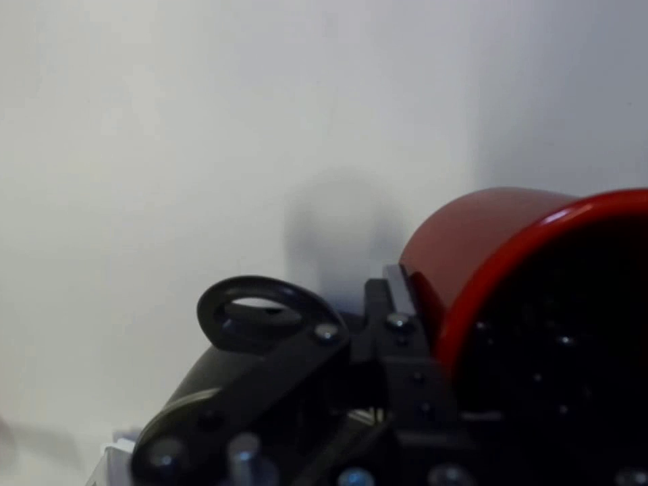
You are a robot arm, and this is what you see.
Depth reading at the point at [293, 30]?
About 28.7cm
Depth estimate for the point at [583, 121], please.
About 27.2cm
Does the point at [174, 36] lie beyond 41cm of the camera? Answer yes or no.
No
